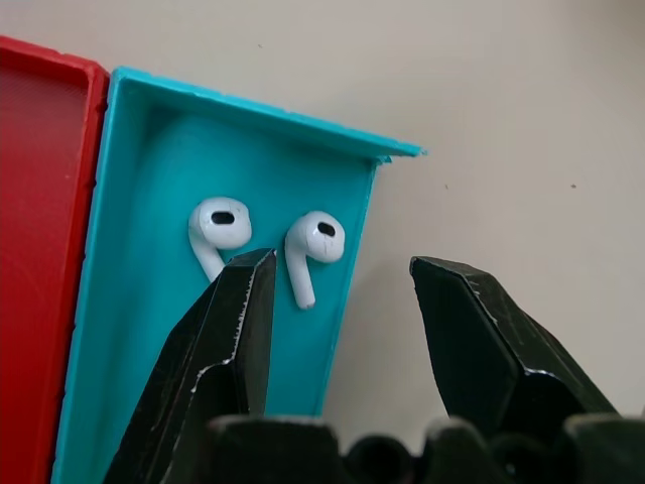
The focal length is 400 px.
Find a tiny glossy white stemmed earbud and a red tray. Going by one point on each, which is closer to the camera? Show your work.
Tiny glossy white stemmed earbud: at (316, 236), depth ≈ 11.9 cm
Red tray: at (52, 91), depth ≈ 9.8 cm
Depths: 9.8 < 11.9
Closer: red tray
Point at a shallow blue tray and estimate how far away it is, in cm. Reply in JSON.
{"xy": [182, 145], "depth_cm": 11.4}
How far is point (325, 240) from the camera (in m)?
0.120
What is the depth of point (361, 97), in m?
0.125
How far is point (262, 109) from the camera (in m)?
0.090
